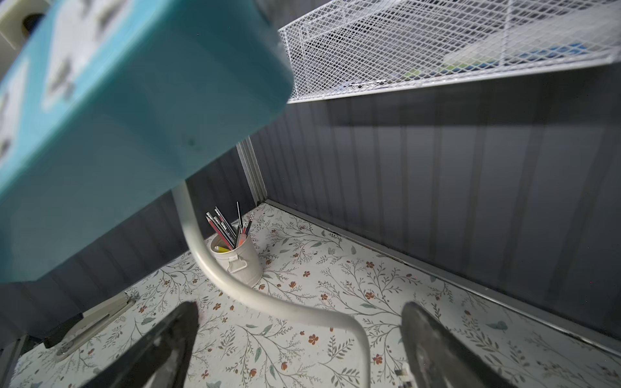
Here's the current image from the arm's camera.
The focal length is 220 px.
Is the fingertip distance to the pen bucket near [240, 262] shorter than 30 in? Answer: yes
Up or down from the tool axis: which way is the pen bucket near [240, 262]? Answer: down
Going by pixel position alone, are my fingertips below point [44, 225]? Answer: yes
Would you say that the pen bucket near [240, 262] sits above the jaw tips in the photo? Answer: yes
